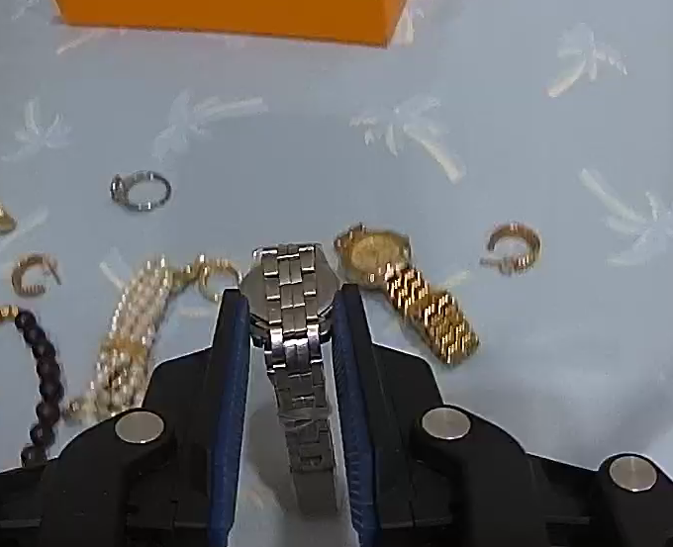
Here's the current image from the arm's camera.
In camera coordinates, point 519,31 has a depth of 0.270 m.
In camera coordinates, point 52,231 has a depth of 0.228 m.
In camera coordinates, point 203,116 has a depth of 0.259 m.
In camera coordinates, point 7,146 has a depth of 0.264 m.
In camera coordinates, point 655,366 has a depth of 0.168 m.
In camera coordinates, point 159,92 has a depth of 0.274 m.
